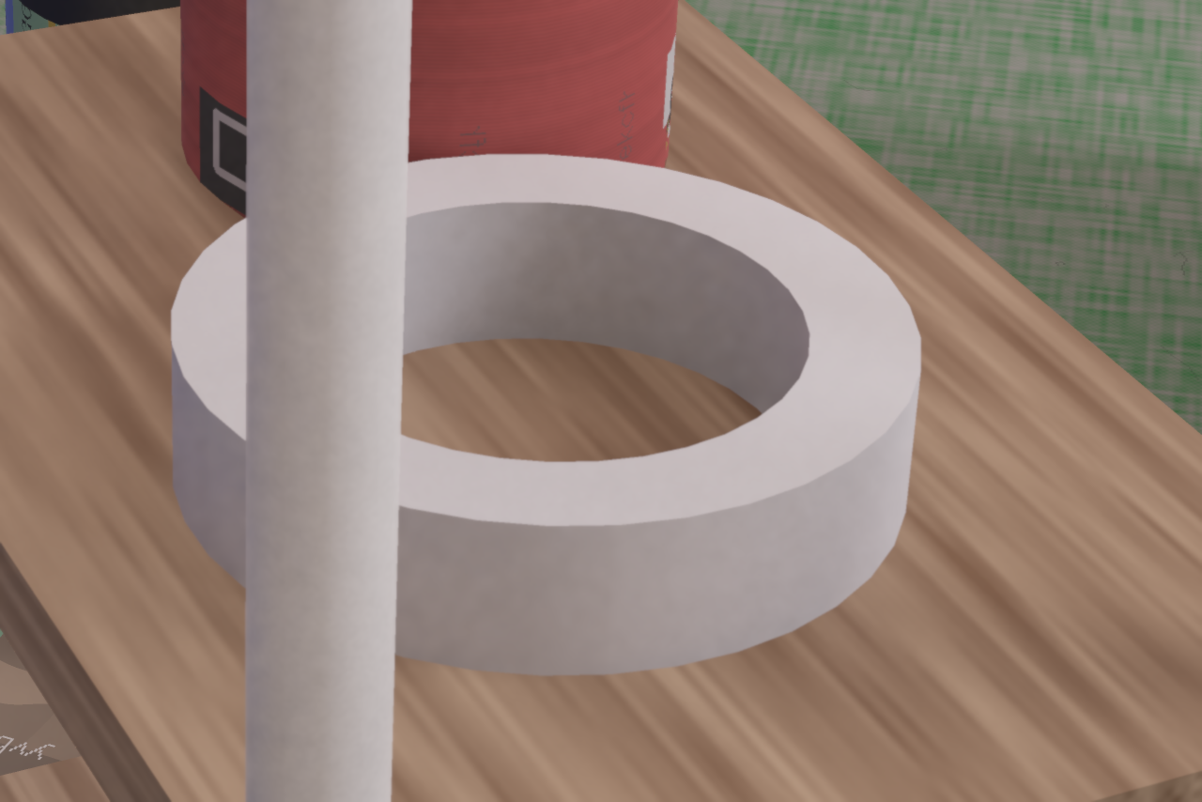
In this picture, how far from the camera is the surface at (90, 789), in centimeters? Answer in JSON.
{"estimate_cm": 75.3}
So which is further, the surface at (4, 780) or the surface at (920, 2)? Answer in JSON.
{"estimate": "surface at (920, 2)"}
Quick one: the surface at (809, 203) or the surface at (268, 404), which is farther out from the camera? Answer in JSON.
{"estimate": "surface at (809, 203)"}
How far away from the viewer does the surface at (416, 719) sit, in centimeters? Answer in JSON.
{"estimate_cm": 50.1}
Checking: how far is the surface at (61, 695) from my camera right now, in centimeters? Answer in JSON.
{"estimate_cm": 52.0}
Measure the straight-line distance from the surface at (61, 695) to the surface at (809, 203). Use centimeters. Answer in JSON.
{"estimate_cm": 17.5}
The surface at (416, 719) to the surface at (90, 789), how far, in centimeters? Answer in JSON.
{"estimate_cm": 26.6}
